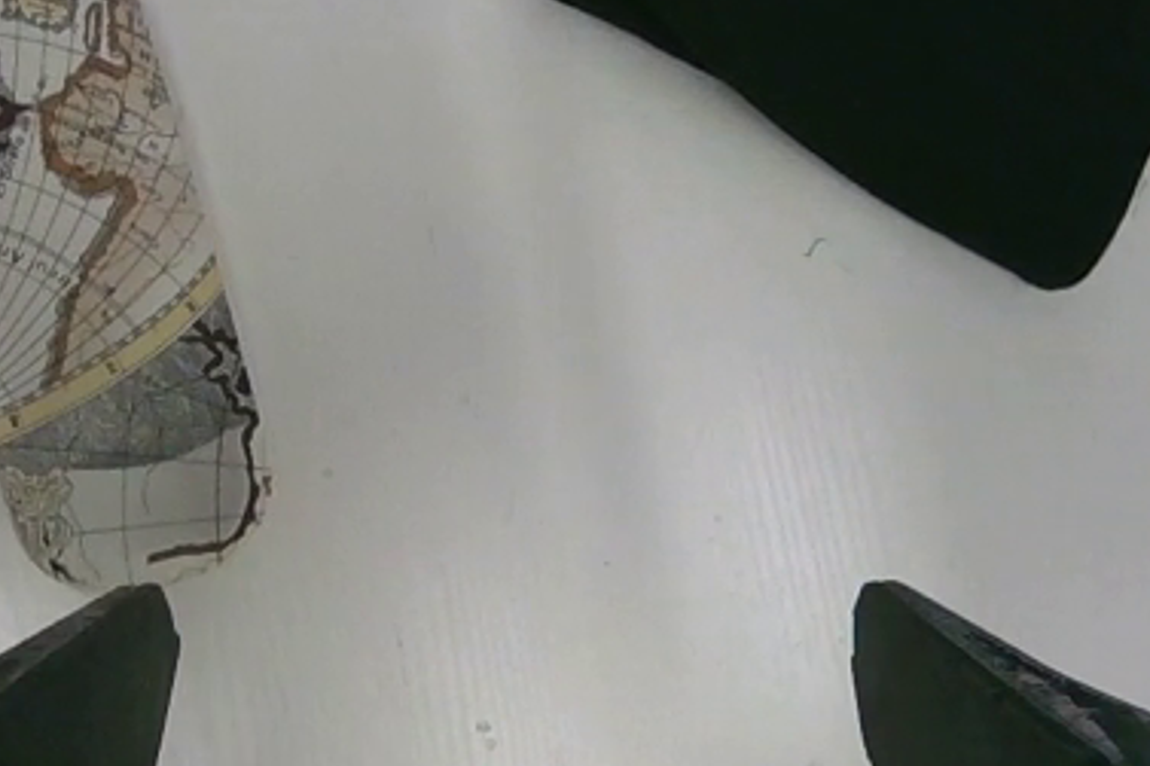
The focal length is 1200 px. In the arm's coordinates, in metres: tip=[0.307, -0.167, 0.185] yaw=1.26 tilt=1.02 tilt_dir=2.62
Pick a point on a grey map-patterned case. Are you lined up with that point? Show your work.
Grey map-patterned case: pixel (56, 193)
Where the gripper would land if lowered straight down: (301, 588)
Offset right in the picture ≈ -0.061 m
Offset up in the picture ≈ 0.088 m
Picture right, in the arm's axes = (cos(yaw), sin(yaw)) = (cos(1.26), sin(1.26)) = (0.306, 0.952)
Picture up, in the arm's axes = (-sin(yaw), cos(yaw)) = (-0.952, 0.306)
Move = offset right * picture right + offset up * picture up = -0.061 * (0.306, 0.952) + 0.088 * (-0.952, 0.306) = (-0.102, -0.031) m
New position = tip + move = (0.307, -0.167) + (-0.102, -0.031) = (0.205, -0.198) m
Length of the move = sqrt((-0.102)^2 + (-0.031)^2) = 0.107 m
Lined up (within 0.02 m)? 0.107 >= 0.02, so no
